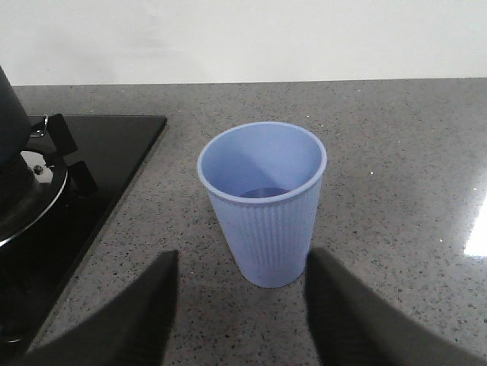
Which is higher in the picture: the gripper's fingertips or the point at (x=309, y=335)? In the picture, the gripper's fingertips appear higher than the point at (x=309, y=335).
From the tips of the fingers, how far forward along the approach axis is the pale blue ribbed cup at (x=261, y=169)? The pale blue ribbed cup at (x=261, y=169) is 17.1 centimeters ahead.
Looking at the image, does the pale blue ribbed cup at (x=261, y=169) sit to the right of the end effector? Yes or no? yes
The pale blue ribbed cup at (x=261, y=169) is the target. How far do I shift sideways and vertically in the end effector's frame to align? In the tool frame, pointing the fingers straight at the pale blue ribbed cup at (x=261, y=169) calls for a shift of 1.3 centimeters to the right and 2.6 centimeters down.
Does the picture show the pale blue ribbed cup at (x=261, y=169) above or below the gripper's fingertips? The pale blue ribbed cup at (x=261, y=169) appears above the gripper's fingertips in the picture.
